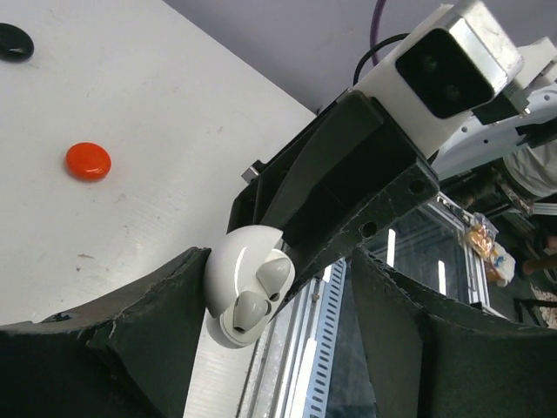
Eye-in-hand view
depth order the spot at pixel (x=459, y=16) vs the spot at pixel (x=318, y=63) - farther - The spot at pixel (x=318, y=63).
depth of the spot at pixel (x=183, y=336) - 11.1 cm.
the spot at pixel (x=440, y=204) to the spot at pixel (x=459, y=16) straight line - 82.8 cm.
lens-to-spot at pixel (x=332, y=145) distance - 17.3 cm.
